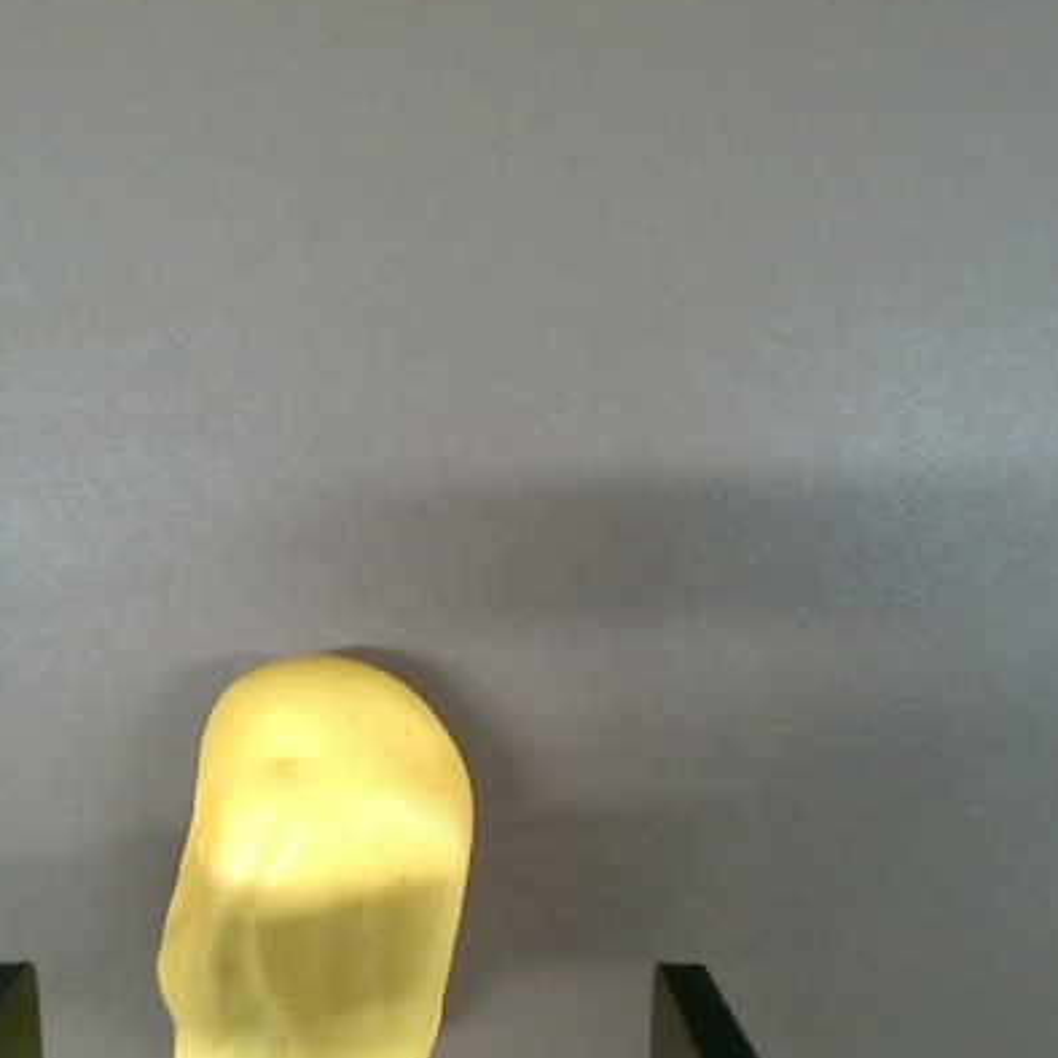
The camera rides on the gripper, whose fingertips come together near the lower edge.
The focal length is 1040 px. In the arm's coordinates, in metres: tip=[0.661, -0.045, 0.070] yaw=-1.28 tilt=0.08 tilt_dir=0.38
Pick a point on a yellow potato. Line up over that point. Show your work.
Yellow potato: at (312, 917)
Going straight down, the gripper lands at: (356, 987)
Gap right in the picture ≈ -0.007 m
Gap up in the picture ≈ 0.014 m
Picture right, in the arm's axes = (cos(yaw), sin(yaw)) = (cos(-1.28), sin(-1.28)) = (0.287, -0.958)
Picture up, in the arm's axes = (-sin(yaw), cos(yaw)) = (0.958, 0.287)
Move = gap right · picture right + gap up · picture up = -0.007 · (0.287, -0.958) + 0.014 · (0.958, 0.287) = (0.011, 0.011) m
Goal = tip + move = (0.661, -0.045) + (0.011, 0.011) = (0.672, -0.034) m
Distance to move = √(0.011² + 0.011²) = 0.016 m
Lined up already (within 0.02 m)? 0.016 < 0.02, so yes
